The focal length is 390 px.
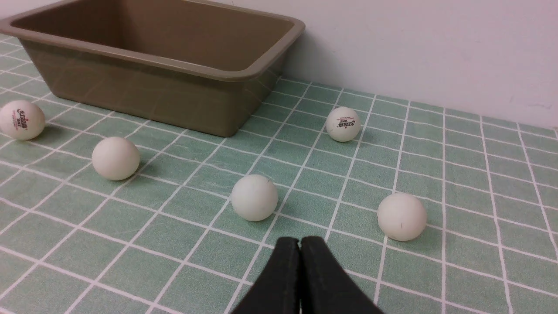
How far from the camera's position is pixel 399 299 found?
0.964 feet

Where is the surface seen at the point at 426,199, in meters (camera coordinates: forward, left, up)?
(0.394, -0.138, -0.036)

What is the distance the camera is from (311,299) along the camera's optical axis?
0.292 ft

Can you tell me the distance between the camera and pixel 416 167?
43.9 cm

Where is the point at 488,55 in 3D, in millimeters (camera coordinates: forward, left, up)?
(515, -261, 141)

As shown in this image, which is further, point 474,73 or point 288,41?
point 474,73

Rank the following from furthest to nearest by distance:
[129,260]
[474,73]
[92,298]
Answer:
1. [474,73]
2. [129,260]
3. [92,298]

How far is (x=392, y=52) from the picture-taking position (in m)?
0.55

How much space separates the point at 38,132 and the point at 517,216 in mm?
488

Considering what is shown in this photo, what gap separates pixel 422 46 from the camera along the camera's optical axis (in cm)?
53.4

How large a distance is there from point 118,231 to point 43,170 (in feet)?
0.39

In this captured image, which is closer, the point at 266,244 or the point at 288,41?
the point at 266,244

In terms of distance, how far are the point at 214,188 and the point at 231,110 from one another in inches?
3.64

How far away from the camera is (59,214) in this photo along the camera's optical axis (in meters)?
0.34

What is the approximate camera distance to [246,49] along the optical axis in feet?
1.88

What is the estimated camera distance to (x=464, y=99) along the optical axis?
1.821 ft

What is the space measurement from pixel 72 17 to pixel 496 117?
0.59 meters

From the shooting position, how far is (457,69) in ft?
1.76

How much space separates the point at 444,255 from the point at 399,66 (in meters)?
0.31

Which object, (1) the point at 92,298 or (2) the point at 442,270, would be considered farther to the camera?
(2) the point at 442,270

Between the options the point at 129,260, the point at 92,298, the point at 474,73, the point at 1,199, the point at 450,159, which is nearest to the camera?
the point at 92,298

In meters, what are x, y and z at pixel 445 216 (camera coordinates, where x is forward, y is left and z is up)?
(0.375, -0.149, -0.049)

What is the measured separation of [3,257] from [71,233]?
1.87 inches
